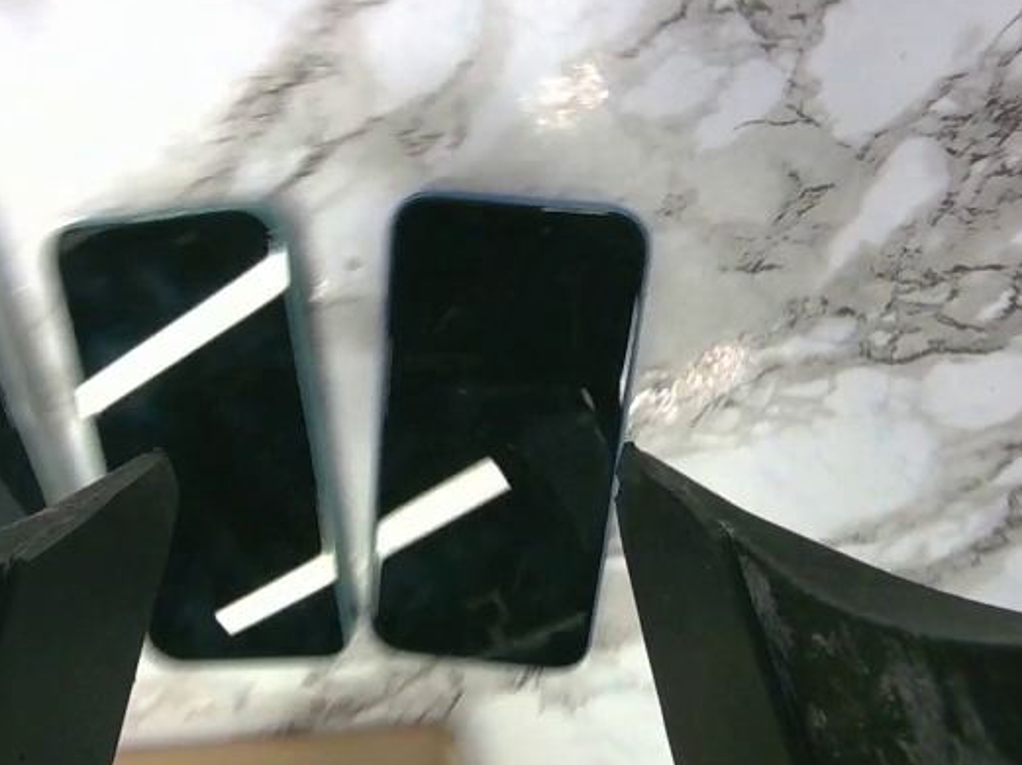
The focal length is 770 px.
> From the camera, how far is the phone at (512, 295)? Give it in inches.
8.4 inches.
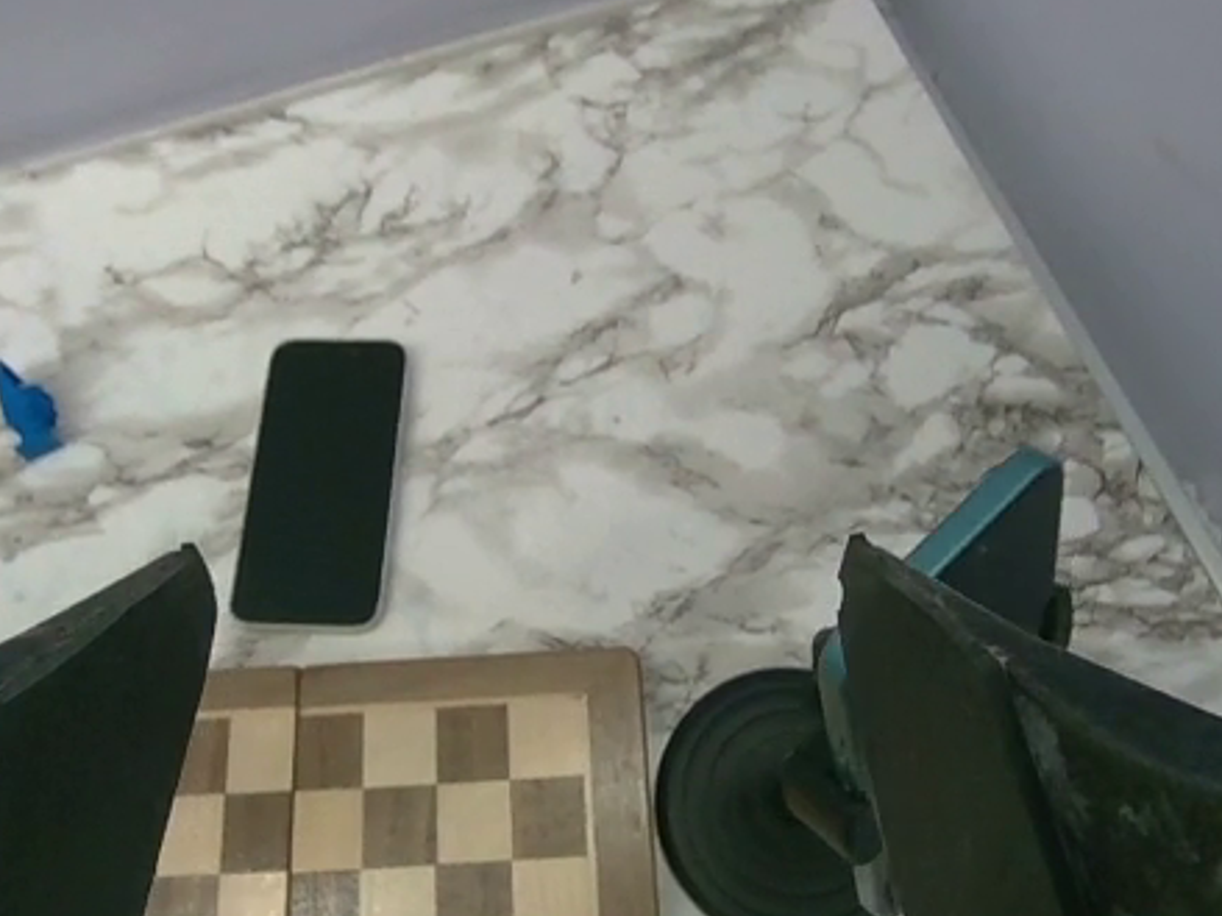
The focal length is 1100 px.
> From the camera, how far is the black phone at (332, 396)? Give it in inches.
21.2 inches.
